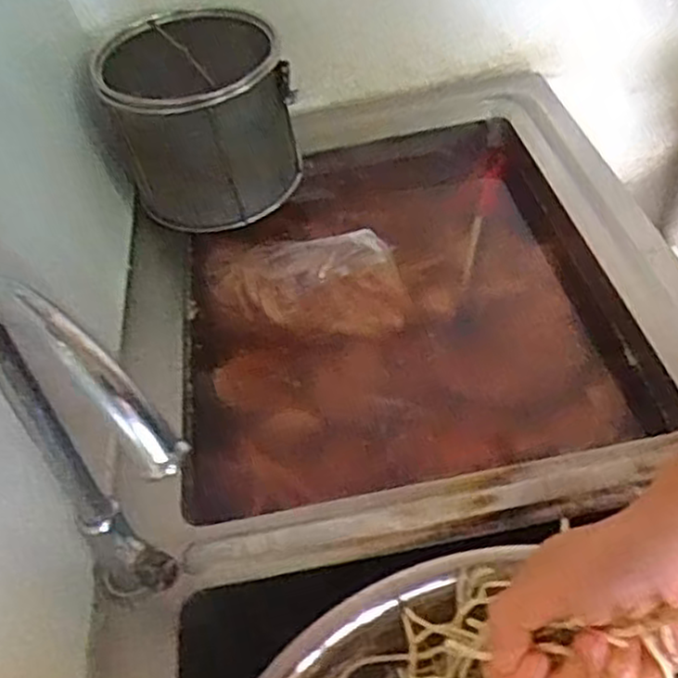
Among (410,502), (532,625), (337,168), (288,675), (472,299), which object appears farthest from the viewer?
(337,168)

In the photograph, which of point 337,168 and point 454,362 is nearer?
point 454,362

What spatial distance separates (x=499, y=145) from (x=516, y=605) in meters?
0.679

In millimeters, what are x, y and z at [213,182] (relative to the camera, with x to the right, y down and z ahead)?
(-134, -168, 786)

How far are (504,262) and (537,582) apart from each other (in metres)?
0.527

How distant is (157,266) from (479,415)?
14.72 inches

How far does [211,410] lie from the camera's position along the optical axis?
0.712 metres

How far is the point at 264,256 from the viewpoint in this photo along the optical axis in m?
0.837

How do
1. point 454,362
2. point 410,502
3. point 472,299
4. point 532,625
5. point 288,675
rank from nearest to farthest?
point 532,625 < point 288,675 < point 410,502 < point 454,362 < point 472,299

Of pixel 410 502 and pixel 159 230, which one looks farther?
pixel 159 230

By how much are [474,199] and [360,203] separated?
0.471 feet

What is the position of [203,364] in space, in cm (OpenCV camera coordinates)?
(-13.5, 2.6, 73.8)

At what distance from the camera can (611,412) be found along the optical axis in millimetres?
674

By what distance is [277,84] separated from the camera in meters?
0.727

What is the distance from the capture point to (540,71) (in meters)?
0.936

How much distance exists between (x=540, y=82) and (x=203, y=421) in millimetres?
608

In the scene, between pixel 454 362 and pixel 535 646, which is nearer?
pixel 535 646

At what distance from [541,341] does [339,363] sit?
0.200 m

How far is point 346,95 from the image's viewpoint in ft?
3.104

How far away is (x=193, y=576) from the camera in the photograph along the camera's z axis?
20.99 inches

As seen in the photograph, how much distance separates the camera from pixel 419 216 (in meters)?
0.928

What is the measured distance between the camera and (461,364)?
72.1cm

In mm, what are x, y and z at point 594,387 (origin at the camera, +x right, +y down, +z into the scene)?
(236, 44, 690)
